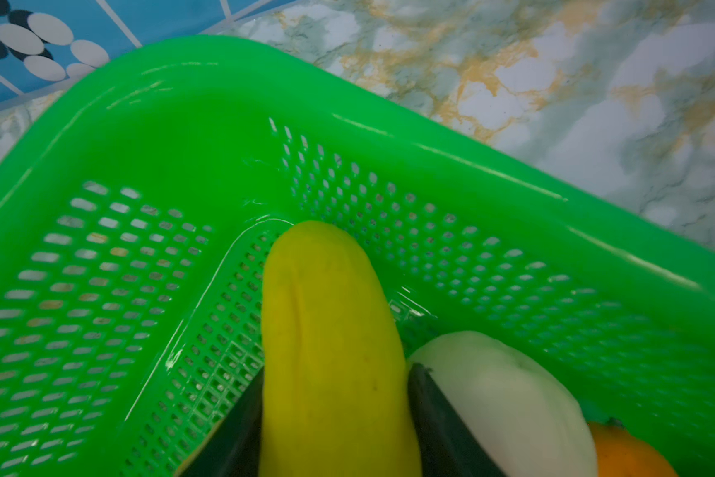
<question>Could you estimate how far the green basket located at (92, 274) is from the fingertips of the gripper?</question>
<answer>About 11.1 centimetres.</answer>
<question>Give me the fingertip distance to the yellow fruit located at (338, 427).</question>
<answer>About 2.8 centimetres.</answer>
